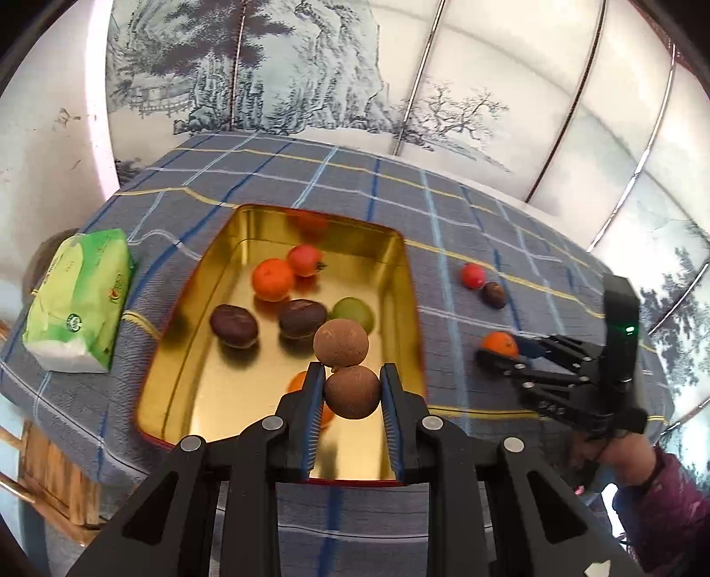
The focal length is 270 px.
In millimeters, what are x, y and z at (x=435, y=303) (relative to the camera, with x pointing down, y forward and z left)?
(2, 292, -90)

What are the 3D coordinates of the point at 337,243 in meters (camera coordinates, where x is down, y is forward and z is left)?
(-0.064, 0.297, 0.018)

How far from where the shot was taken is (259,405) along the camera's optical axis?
18.3 cm

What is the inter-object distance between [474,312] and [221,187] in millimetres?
397

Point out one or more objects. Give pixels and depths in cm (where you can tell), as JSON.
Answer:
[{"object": "red fruit", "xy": [305, 261], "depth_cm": 25.5}, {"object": "gold-lined toffee tin", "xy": [283, 219], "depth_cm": 27.3}, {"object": "green fruit", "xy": [353, 314]}, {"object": "sleeve", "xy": [665, 501]}, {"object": "green tissue pack", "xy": [80, 302]}, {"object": "brown round fruit", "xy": [352, 395], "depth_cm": 10.9}]

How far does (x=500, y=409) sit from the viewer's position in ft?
0.714

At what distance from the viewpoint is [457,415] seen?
209 millimetres

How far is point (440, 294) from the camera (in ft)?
0.996

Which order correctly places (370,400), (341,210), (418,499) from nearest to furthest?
(370,400), (418,499), (341,210)

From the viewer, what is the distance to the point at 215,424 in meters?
0.164

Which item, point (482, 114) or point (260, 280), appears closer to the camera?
point (260, 280)

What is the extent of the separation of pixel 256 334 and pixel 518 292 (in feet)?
1.146

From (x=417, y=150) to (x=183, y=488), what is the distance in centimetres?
86.4

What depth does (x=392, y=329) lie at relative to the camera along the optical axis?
25.2 cm

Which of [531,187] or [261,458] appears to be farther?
[531,187]

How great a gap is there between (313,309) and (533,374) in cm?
18.7

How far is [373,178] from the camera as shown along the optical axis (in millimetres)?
480

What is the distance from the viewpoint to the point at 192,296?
0.186 meters
